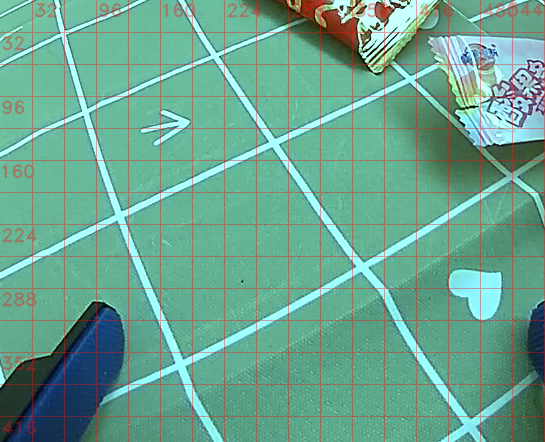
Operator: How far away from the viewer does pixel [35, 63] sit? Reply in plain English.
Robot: Somewhere near 0.177 meters.
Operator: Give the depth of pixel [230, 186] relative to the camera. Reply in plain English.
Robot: Roughly 0.138 meters.
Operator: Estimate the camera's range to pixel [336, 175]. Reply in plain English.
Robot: Its depth is about 0.136 meters.
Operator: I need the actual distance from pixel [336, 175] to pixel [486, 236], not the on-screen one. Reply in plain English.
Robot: Approximately 0.044 meters.
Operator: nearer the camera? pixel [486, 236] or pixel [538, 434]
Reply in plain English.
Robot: Pixel [538, 434] is in front.
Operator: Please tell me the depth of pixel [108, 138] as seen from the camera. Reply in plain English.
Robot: Maybe 0.151 meters.
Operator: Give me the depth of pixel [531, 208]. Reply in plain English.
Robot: About 0.123 meters from the camera.
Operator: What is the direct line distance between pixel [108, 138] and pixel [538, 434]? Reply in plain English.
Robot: About 0.146 meters, straight-line.
